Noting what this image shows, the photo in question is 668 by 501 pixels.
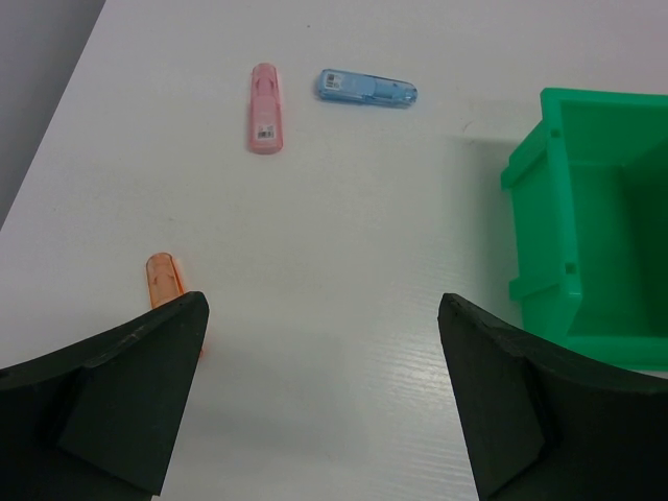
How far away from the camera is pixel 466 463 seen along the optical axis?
0.270 m

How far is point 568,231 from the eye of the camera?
0.234 metres

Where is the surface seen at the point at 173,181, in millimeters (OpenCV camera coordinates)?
(-130, -60, 325)

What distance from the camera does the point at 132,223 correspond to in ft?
1.029

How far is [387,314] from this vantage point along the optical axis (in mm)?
298

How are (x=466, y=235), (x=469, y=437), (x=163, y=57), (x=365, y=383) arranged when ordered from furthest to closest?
(x=163, y=57)
(x=466, y=235)
(x=365, y=383)
(x=469, y=437)

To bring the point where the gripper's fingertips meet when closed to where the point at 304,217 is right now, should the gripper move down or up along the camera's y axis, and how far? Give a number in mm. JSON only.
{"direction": "up", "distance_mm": 46}

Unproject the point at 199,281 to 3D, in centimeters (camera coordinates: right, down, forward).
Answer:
(-10.2, 1.9, 30.2)

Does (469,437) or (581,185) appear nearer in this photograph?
(469,437)

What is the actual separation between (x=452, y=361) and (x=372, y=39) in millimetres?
331

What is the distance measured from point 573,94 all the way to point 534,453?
25.9cm

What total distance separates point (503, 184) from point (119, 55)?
1.146ft

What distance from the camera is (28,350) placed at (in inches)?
11.19

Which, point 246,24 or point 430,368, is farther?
point 246,24

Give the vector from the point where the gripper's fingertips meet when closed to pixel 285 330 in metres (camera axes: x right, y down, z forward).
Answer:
(-0.031, 0.037, 0.144)

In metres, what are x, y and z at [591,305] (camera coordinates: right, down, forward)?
(0.188, 0.037, 0.299)

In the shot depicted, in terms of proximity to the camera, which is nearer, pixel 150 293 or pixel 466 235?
pixel 150 293

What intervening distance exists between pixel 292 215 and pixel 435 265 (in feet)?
0.382

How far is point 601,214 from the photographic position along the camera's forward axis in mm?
320

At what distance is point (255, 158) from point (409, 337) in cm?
18.7

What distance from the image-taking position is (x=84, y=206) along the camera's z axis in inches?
12.47

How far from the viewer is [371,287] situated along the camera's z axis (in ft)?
0.996

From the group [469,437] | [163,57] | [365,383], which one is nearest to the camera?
[469,437]

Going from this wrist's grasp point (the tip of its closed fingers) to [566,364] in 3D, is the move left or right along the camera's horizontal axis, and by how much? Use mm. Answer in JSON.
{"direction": "right", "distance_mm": 51}

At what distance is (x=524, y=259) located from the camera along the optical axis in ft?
0.958

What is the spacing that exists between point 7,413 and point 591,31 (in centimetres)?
48.6

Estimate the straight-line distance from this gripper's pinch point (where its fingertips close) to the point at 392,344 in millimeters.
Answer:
157
